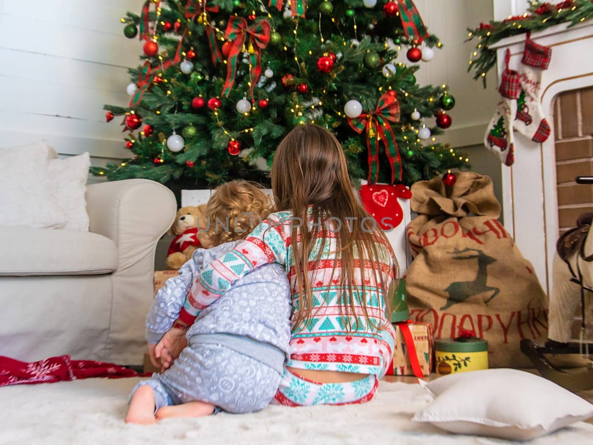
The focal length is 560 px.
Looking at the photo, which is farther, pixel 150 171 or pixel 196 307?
pixel 150 171

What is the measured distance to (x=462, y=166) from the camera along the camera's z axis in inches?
96.4

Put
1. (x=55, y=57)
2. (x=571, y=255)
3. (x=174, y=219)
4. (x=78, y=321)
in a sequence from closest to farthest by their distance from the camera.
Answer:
(x=571, y=255), (x=78, y=321), (x=174, y=219), (x=55, y=57)

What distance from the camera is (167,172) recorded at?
90.5 inches

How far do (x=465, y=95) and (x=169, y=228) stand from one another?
66.5 inches

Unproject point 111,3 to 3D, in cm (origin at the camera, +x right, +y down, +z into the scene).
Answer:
(-101, -120, 304)

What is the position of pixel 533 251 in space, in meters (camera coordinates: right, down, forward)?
(0.93, 0.11, 2.19)

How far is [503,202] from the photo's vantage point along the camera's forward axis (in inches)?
91.4

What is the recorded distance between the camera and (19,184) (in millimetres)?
1958

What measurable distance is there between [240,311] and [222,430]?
0.22 m

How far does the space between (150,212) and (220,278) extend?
3.33 feet

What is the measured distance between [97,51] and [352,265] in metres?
2.43

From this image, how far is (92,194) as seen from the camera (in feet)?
6.97

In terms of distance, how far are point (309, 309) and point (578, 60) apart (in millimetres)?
1591

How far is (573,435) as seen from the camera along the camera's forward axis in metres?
0.94

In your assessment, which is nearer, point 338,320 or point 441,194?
point 338,320

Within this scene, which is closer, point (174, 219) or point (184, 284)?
point (184, 284)

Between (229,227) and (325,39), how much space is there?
1412 mm

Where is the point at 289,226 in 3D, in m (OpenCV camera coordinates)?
(-0.01, 0.01, 1.17)

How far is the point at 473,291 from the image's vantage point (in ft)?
6.52

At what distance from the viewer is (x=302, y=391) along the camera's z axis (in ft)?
3.71

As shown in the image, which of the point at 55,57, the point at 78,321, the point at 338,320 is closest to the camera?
the point at 338,320

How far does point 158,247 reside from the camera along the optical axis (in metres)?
2.72
